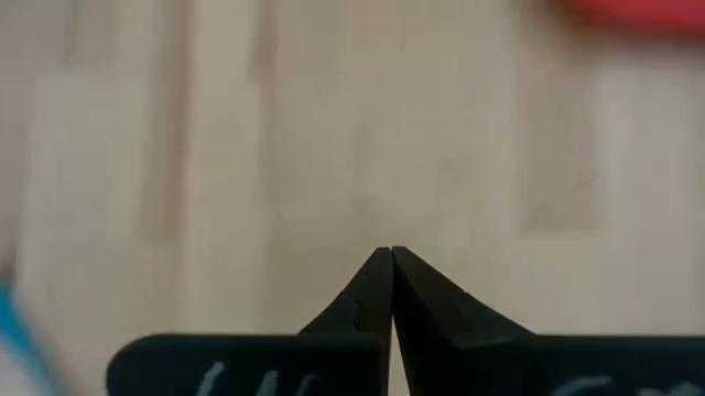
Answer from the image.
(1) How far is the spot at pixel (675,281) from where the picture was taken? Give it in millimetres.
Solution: Approx. 184 mm.
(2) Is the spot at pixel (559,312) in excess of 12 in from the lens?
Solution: Nope.
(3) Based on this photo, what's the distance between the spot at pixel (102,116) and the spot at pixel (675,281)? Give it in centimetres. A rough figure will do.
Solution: Approx. 33 cm.
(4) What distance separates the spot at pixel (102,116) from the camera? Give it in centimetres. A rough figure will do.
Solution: Approx. 21 cm.
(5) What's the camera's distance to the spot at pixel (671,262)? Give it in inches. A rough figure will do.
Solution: Approx. 7 in.
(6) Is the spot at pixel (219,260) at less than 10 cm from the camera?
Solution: Nope.
